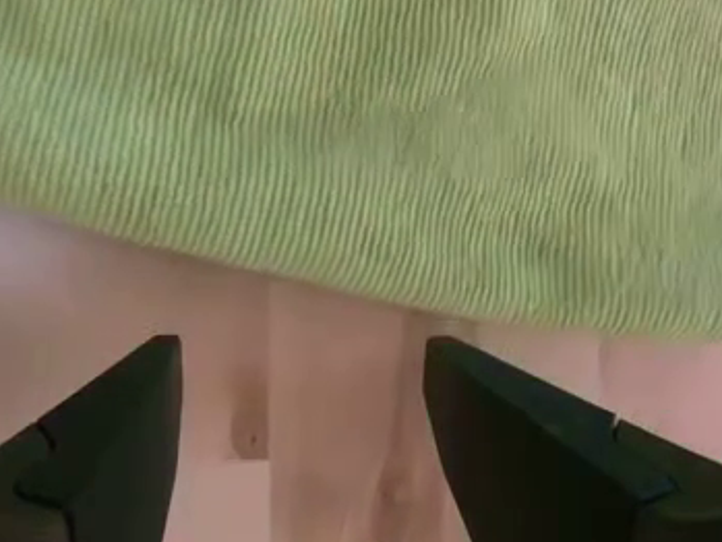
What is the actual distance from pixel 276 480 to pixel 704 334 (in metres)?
0.121

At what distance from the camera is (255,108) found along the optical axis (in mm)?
149

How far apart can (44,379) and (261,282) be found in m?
0.052

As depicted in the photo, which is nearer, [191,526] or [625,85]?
[191,526]

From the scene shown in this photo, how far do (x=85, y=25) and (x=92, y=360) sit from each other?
72mm

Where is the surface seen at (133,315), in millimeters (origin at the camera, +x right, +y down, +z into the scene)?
(-50, 10, 142)

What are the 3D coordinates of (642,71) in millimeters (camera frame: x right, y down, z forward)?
(72, -52, 185)

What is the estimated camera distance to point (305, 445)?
157 mm

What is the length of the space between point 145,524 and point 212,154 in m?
0.088

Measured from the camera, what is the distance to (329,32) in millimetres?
154

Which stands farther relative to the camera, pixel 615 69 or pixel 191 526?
pixel 615 69

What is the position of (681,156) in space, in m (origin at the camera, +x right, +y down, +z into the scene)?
(0.083, -0.031, 0.191)

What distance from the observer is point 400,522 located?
16.7cm

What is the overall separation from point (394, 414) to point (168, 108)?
8.9 cm

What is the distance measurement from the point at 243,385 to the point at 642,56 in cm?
13.3

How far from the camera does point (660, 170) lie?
189 mm

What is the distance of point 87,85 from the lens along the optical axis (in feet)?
0.445

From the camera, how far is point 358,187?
0.520 ft

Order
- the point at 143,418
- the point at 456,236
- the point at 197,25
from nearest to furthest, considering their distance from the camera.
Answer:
1. the point at 143,418
2. the point at 197,25
3. the point at 456,236

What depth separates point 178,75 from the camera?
0.142 meters

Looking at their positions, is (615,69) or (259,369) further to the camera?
(615,69)

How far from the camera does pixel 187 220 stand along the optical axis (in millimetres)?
144

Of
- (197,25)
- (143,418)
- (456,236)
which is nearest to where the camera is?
(143,418)
